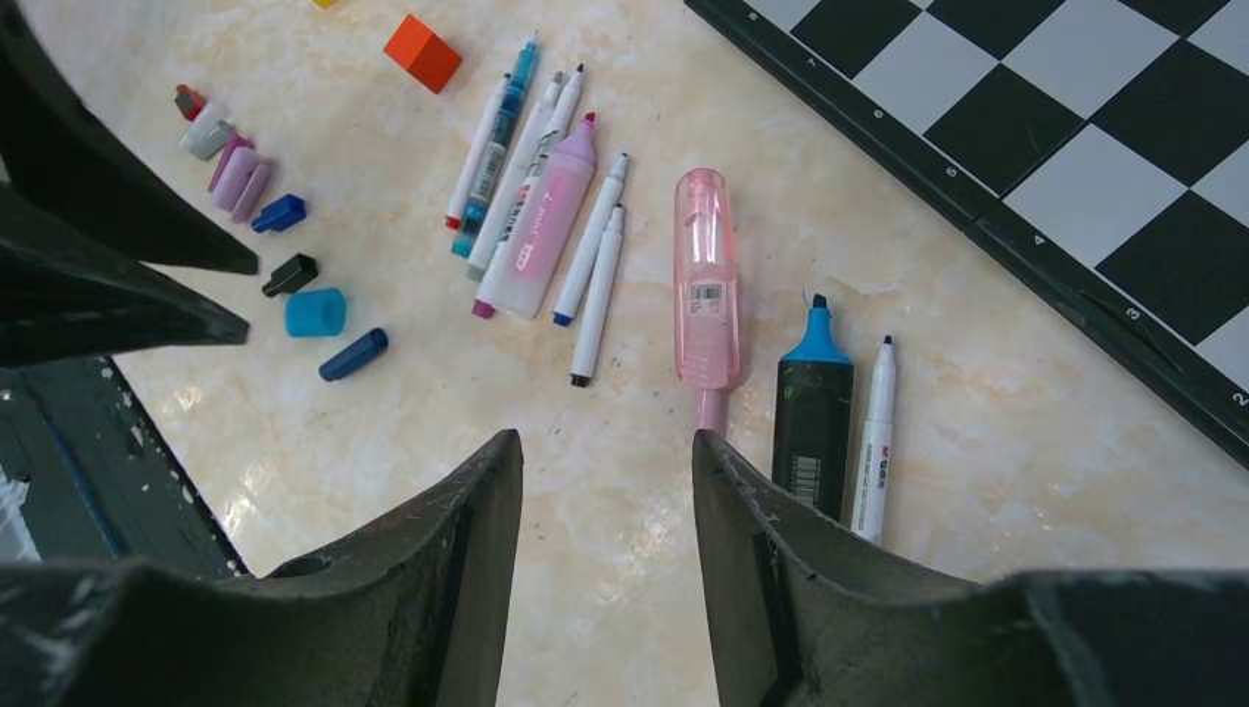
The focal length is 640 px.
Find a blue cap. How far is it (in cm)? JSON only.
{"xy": [314, 308], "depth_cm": 34.4}
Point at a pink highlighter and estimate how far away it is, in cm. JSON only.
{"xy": [704, 261], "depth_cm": 25.0}
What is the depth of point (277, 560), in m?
0.34
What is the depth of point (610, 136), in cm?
30.5
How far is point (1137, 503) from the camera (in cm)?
20.5
